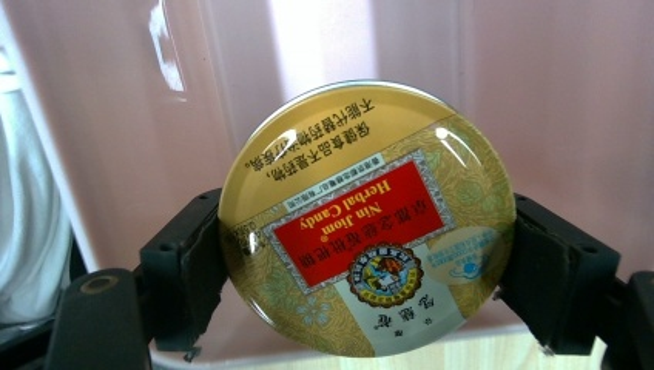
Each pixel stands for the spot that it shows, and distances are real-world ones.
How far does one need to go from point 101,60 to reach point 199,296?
189 millimetres

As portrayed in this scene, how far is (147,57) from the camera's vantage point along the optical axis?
193mm

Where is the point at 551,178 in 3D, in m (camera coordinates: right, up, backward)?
(0.145, 0.004, -0.215)

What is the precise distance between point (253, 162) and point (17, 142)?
0.779ft

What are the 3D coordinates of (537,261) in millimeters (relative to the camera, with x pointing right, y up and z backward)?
(43, -16, -68)

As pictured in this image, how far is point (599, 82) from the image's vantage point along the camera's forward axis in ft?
0.650

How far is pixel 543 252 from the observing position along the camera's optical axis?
0.066m

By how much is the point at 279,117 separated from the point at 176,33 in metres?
0.165

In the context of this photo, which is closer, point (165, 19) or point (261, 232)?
point (261, 232)

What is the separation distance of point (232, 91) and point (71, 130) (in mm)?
103

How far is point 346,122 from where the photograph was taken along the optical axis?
0.205 feet

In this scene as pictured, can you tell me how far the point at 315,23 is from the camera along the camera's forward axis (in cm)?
18.8

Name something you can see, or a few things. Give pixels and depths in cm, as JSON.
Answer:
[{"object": "round gold candy tin", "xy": [367, 221], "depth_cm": 6.8}]

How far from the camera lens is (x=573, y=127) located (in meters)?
0.206

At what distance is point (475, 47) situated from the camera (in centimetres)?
18.9

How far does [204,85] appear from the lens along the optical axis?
19.7cm

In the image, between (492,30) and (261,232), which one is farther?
(492,30)

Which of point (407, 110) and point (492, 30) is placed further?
point (492, 30)
